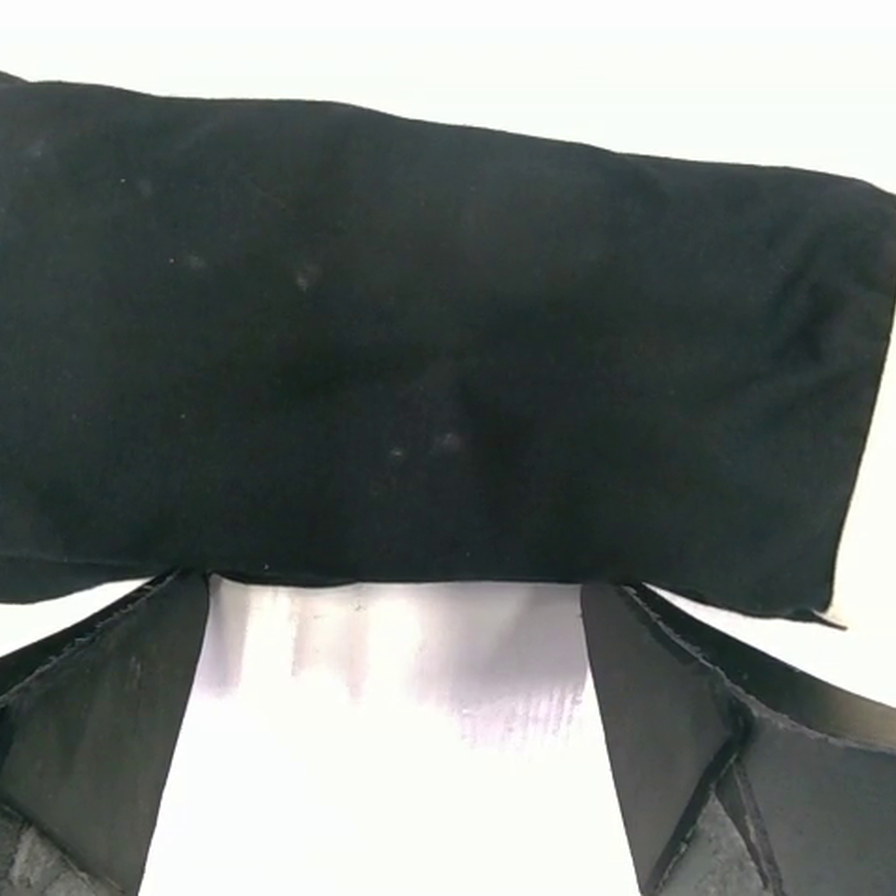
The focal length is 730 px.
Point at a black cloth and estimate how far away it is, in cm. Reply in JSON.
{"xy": [258, 340], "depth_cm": 12.4}
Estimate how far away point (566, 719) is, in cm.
15.8
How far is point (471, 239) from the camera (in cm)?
12.5
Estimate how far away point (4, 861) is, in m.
0.08
